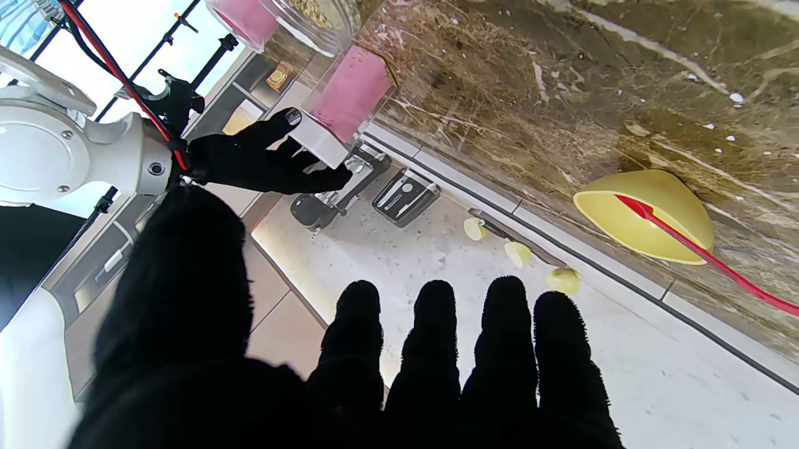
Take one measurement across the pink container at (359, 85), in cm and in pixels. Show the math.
Actual size ≈ 6.2 cm
Edges: (331, 77), (375, 109)
Size in the image = √((375 - 331)² + (109 - 77)²) = 54 px
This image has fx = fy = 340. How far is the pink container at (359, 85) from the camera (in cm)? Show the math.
Distance from the camera = focal length · actual size / size in the image = 340 · 6.2 / 54 = 39.0 cm
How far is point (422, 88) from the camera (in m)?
0.383
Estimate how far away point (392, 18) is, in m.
0.291
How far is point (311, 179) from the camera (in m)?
0.437
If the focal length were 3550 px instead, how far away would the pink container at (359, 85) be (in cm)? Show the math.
Distance from the camera = focal length · actual size / size in the image = 3550 · 6.2 / 54 = 407.6 cm
